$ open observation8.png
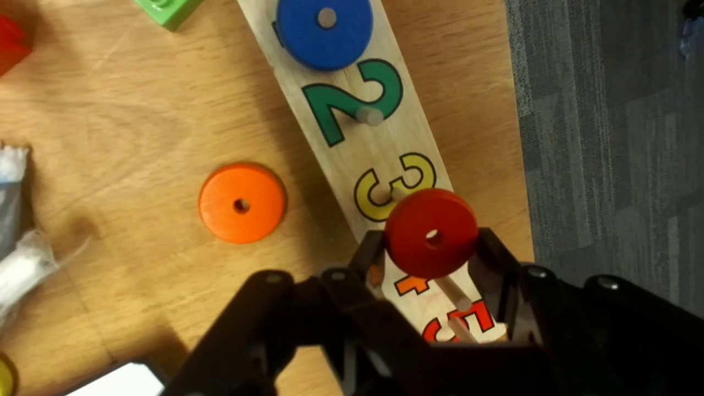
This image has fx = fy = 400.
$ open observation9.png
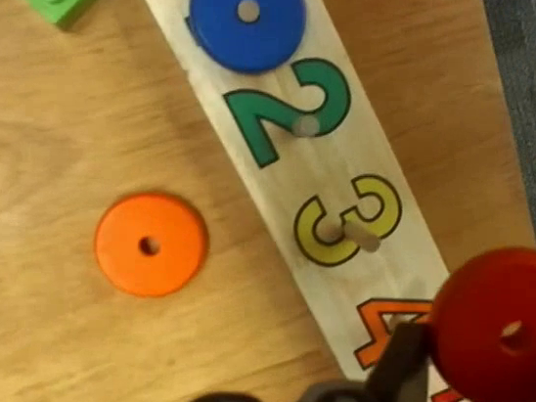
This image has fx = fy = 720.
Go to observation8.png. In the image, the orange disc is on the left.
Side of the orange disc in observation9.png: left.
